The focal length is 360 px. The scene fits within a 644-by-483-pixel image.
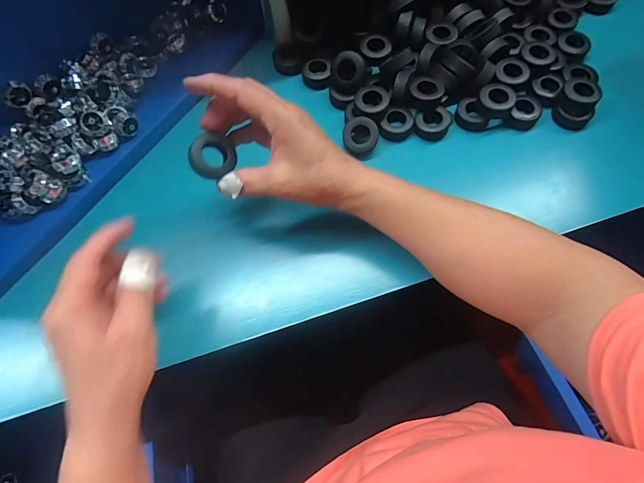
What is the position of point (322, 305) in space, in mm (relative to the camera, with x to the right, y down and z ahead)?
(1, 59, 336)

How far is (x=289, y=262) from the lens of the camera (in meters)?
0.355

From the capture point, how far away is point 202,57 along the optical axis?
45.1 cm

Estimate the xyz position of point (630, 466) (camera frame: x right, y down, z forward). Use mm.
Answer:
(167, 122, 196)

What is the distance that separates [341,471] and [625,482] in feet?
0.865

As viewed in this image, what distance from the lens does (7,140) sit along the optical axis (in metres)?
0.357

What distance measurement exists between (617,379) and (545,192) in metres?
0.210

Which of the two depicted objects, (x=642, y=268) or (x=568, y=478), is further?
(x=642, y=268)

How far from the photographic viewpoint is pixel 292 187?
288 mm

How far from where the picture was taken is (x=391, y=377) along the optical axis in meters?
0.519

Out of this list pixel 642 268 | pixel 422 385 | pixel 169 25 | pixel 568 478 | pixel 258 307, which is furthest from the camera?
pixel 642 268

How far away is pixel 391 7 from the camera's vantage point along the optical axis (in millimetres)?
415

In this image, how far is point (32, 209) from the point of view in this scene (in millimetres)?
352

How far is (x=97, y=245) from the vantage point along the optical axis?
0.826ft

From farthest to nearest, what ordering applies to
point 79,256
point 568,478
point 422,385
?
1. point 422,385
2. point 79,256
3. point 568,478

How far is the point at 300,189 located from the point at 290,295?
0.345 ft

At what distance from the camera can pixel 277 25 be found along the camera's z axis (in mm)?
434

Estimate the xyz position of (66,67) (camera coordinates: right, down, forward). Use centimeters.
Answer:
(-27.1, -18.5, 38.5)

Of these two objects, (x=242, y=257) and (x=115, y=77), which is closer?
(x=242, y=257)

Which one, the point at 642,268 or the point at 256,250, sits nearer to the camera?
the point at 256,250

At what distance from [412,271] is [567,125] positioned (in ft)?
0.860

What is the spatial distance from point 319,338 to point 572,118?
0.435m

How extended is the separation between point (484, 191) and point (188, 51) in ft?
1.280
